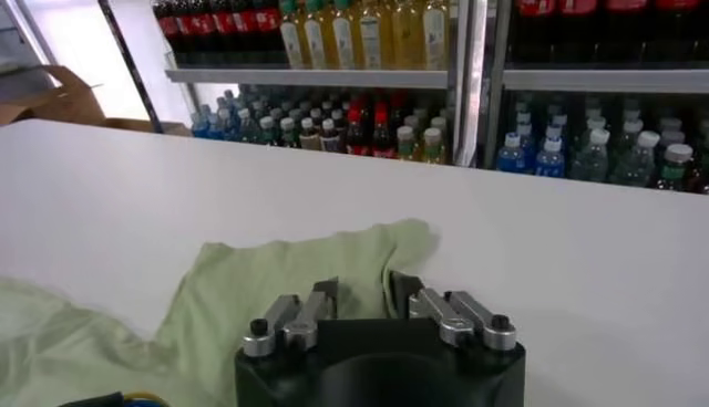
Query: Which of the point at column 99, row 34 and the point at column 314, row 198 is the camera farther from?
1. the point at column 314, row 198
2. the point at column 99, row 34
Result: 2. the point at column 99, row 34
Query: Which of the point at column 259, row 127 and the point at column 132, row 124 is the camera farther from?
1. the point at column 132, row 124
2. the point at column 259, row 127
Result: 1. the point at column 132, row 124
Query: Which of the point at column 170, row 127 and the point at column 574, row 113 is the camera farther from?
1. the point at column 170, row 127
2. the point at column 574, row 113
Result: 1. the point at column 170, row 127
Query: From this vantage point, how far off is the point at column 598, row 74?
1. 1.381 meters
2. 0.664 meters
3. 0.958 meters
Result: 2. 0.664 meters
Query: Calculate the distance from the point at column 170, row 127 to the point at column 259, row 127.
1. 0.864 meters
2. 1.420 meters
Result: 2. 1.420 meters
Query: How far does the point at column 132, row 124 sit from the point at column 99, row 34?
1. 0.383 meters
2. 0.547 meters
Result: 2. 0.547 meters
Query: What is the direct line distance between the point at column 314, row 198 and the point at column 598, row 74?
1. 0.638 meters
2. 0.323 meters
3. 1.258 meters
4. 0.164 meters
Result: 1. 0.638 meters
